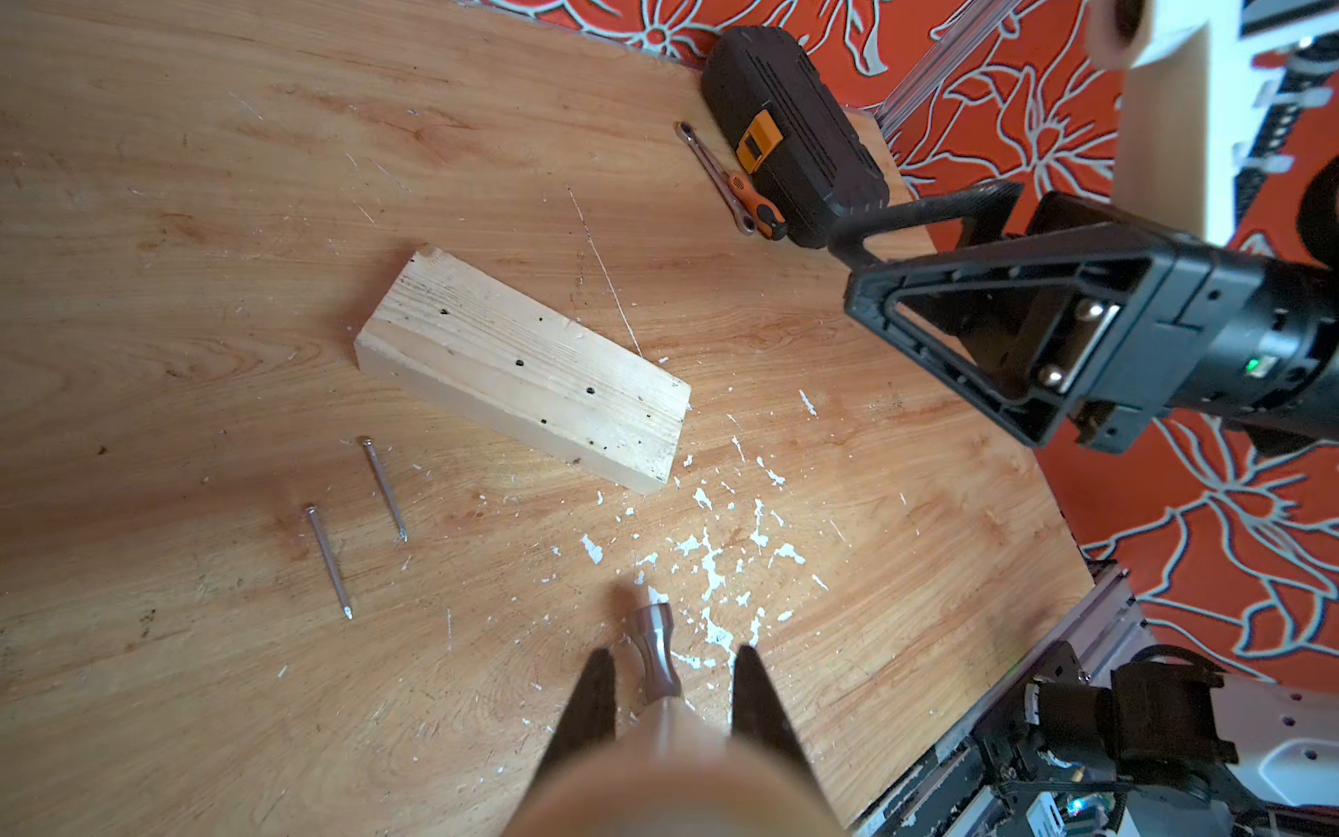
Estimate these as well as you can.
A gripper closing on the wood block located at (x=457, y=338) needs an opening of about 84 mm.
